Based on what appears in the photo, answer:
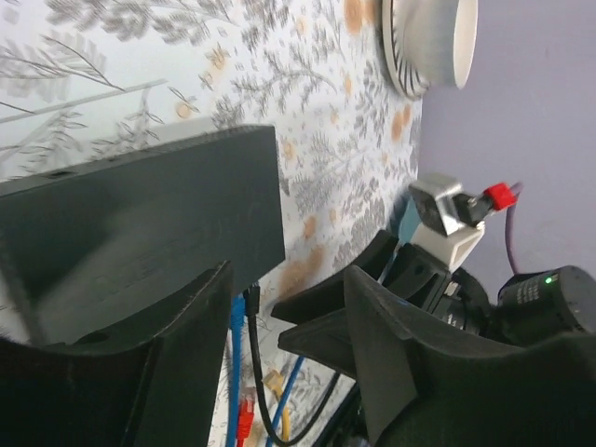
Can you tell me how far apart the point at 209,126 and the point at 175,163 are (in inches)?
2.20

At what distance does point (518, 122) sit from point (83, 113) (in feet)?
1.925

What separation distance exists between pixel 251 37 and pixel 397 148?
318 millimetres

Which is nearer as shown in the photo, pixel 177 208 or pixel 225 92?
pixel 177 208

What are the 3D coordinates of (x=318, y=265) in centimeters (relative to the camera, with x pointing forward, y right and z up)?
(37.1, 2.8, -3.9)

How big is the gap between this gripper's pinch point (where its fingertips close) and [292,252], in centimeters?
18.0

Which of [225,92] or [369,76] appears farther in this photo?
[369,76]

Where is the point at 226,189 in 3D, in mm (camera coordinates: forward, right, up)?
(210, -37, 22)

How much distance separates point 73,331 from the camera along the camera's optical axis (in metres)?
0.150

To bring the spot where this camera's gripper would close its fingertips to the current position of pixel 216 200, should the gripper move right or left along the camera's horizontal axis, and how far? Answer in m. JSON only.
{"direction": "left", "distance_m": 0.040}

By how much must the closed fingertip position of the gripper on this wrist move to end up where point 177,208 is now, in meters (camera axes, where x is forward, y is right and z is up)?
(0.034, -0.055, 0.027)

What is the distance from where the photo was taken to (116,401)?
0.055 metres

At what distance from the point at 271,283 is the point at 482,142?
46.0 cm

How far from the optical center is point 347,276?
0.134 m

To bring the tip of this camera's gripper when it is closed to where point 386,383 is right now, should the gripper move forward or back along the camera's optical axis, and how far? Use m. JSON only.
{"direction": "back", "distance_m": 0.067}

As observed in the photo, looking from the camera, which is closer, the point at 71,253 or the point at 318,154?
the point at 71,253

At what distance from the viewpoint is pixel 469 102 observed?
56.9 cm

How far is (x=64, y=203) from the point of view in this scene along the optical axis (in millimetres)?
138

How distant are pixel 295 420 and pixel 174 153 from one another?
33.0cm

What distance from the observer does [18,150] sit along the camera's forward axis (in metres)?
0.144

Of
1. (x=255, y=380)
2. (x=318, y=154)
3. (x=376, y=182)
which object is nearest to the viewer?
(x=255, y=380)

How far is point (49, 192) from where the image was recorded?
133 millimetres

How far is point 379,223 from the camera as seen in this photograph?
1.636 ft

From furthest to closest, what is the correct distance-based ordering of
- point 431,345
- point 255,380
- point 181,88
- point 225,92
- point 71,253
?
point 255,380 > point 225,92 > point 181,88 > point 71,253 > point 431,345

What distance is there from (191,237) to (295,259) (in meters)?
0.153

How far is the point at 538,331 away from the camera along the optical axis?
0.252 metres

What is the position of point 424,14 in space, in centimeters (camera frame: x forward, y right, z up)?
(40.0, 14.8, 23.5)
